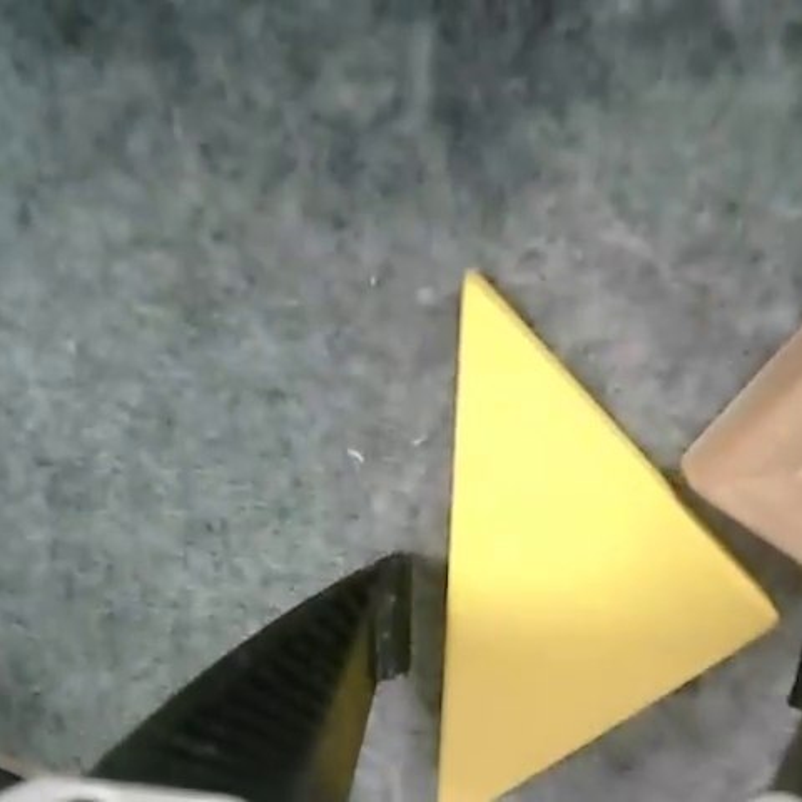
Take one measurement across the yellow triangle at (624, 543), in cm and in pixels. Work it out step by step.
True size ≈ 4.6 cm
Opposite edges: (450, 536), (724, 547)
Size in the image = sqrt((724 - 450)^2 + (547 - 536)^2) = 274 px
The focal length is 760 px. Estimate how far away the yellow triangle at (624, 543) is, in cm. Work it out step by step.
Depth = focal length * true size / size in the image = 760 * 4.6 / 274 = 12.8 cm
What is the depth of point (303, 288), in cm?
11.4
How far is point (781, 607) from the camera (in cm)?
13.9
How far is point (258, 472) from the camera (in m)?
0.129
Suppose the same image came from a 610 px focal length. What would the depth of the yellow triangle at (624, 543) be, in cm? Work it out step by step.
Depth = focal length * true size / size in the image = 610 * 4.6 / 274 = 10.2 cm
